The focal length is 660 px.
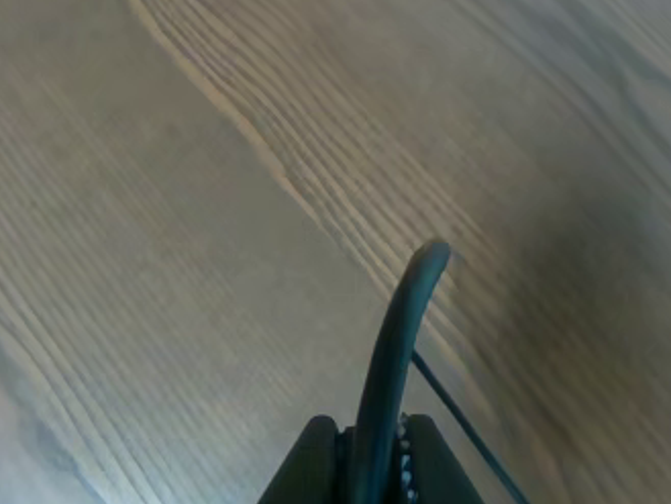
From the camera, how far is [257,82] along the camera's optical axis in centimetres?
45.2

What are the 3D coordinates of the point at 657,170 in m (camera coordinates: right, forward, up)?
(0.225, 0.448, 0.057)

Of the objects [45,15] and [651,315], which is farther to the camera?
[45,15]

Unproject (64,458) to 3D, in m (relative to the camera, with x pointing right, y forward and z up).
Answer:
(-0.146, 0.372, -0.111)

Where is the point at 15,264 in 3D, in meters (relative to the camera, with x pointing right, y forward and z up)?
(-0.190, 0.404, -0.007)

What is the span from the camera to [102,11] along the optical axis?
46.4cm

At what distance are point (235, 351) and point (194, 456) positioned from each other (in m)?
0.060

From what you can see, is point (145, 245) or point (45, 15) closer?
point (145, 245)

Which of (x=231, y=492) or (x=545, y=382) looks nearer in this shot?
(x=231, y=492)

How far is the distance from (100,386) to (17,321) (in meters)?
0.063

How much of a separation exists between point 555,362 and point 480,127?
0.165 meters

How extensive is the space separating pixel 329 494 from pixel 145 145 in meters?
0.388

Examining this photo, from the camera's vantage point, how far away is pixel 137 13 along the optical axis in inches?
18.31

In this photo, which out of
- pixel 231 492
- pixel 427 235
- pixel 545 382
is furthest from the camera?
pixel 427 235

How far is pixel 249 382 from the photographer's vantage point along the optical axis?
0.389 meters

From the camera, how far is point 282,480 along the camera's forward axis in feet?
0.246

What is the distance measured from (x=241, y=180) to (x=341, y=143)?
0.070 metres

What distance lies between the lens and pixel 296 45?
1.522 ft

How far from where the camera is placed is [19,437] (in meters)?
0.374

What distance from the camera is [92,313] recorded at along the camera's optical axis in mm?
397

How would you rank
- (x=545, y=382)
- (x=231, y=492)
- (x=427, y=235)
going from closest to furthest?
(x=231, y=492), (x=545, y=382), (x=427, y=235)

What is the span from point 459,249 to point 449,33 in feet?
0.549

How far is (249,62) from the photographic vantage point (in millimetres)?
458
